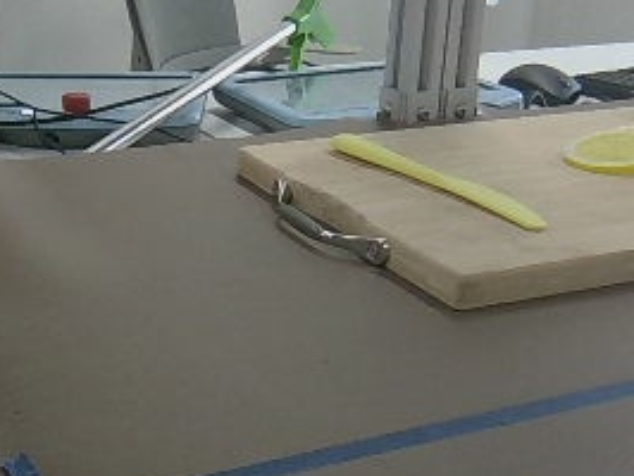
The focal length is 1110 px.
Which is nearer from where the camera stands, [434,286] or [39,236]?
[434,286]

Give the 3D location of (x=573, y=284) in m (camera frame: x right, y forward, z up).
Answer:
(0.117, 0.522, -0.022)

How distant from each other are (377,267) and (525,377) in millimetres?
125

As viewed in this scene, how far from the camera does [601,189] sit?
24.59 inches

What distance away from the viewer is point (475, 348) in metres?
0.464

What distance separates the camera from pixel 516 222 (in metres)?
0.562

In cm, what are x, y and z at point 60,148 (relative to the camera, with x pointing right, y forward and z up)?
(-25.8, 111.4, 9.0)

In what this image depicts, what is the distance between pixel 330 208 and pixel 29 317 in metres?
0.187

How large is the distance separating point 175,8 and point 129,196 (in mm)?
1599

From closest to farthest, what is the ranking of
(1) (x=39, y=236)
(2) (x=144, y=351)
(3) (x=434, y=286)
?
(2) (x=144, y=351), (3) (x=434, y=286), (1) (x=39, y=236)

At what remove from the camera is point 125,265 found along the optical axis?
1.765ft

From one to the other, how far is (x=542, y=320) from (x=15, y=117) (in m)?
0.758

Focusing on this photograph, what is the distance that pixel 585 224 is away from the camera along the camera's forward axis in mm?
566

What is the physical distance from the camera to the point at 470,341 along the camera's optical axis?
47.1cm

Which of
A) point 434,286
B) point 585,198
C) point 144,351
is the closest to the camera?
point 144,351

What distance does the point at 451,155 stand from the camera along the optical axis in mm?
683

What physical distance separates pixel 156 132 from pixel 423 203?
1.884 feet

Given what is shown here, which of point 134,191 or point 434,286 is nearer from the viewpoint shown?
point 434,286

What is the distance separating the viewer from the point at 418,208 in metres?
0.583

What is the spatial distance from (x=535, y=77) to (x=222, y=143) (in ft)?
2.443

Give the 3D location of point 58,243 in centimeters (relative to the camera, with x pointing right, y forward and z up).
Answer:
(-13.2, 55.9, -0.3)

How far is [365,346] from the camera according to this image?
461mm
